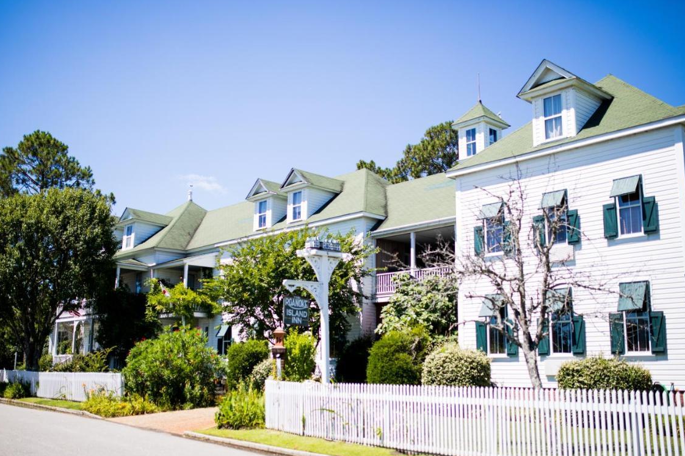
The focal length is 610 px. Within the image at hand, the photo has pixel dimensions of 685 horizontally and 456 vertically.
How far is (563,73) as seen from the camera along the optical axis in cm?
1999

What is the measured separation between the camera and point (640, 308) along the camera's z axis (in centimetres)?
1714

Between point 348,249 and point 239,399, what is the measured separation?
10841mm

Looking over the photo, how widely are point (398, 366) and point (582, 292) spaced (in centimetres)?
606

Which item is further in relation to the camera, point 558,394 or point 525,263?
point 525,263

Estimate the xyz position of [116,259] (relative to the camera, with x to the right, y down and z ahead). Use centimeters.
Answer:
(-1511, 211, 4118)

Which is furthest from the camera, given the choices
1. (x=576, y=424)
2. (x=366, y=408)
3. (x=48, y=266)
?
(x=48, y=266)

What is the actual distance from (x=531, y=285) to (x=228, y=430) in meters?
10.6

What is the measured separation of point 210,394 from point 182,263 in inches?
608

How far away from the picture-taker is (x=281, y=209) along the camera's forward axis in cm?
3331

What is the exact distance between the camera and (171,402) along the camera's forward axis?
21326 millimetres

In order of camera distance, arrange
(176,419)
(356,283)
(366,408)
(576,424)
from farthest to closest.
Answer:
1. (356,283)
2. (176,419)
3. (366,408)
4. (576,424)

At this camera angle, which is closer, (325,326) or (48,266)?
(325,326)

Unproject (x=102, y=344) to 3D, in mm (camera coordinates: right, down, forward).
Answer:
(-14366, 6959, 36720)

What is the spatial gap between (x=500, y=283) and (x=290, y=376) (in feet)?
23.8

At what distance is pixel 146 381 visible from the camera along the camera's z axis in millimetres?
21885

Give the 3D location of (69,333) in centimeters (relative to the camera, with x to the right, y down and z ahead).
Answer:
(-2149, 836, 4843)

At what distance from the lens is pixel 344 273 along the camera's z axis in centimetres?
2539

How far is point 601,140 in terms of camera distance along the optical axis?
1885 centimetres

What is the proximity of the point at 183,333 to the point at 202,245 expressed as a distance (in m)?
16.4

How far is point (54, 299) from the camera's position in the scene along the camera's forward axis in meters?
33.0

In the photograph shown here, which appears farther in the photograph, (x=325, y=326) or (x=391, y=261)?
(x=391, y=261)

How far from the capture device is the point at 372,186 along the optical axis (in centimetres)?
3089
